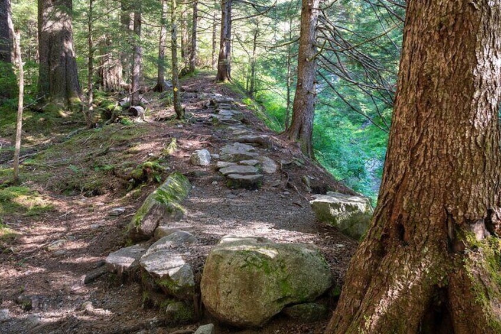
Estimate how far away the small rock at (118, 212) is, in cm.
554.3
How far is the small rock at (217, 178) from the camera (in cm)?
624.6
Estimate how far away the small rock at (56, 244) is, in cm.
475.8
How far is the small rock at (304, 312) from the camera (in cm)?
269.1
